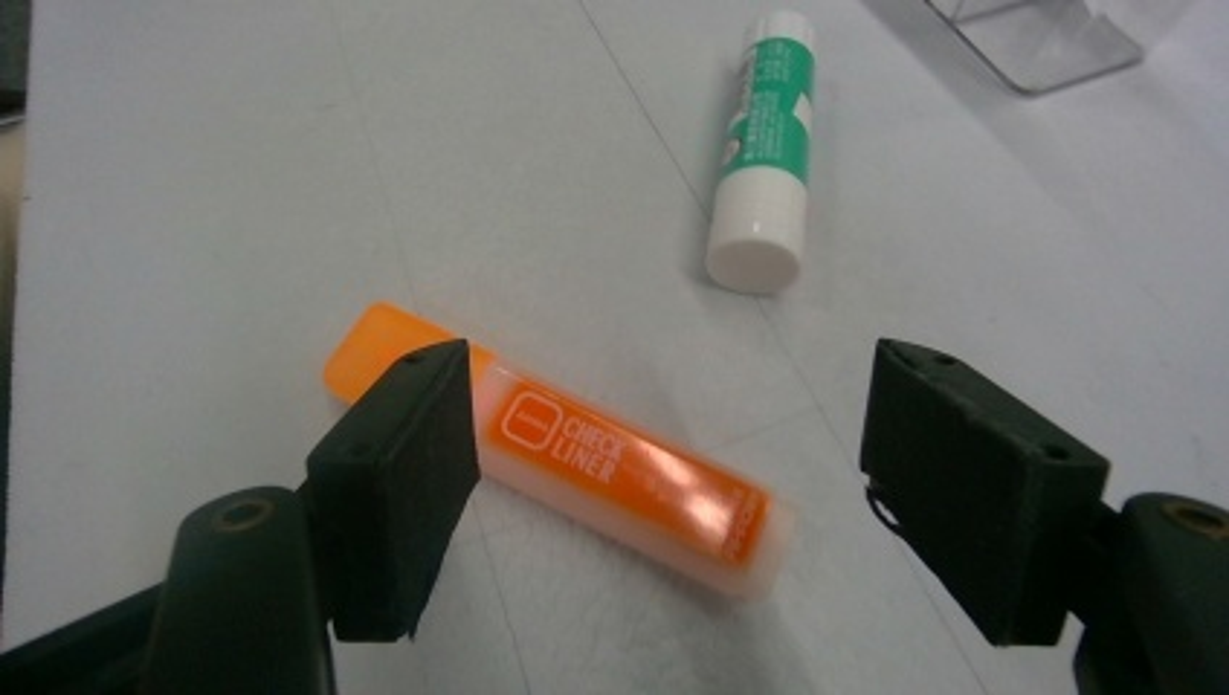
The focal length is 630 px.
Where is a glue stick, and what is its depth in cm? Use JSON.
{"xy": [757, 230], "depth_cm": 16.4}
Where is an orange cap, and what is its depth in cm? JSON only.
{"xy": [389, 331], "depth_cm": 15.6}
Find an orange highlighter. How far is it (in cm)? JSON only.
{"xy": [685, 511], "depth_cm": 13.9}
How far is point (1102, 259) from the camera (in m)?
0.190
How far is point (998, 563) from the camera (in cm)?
7.2
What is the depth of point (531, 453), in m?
0.143
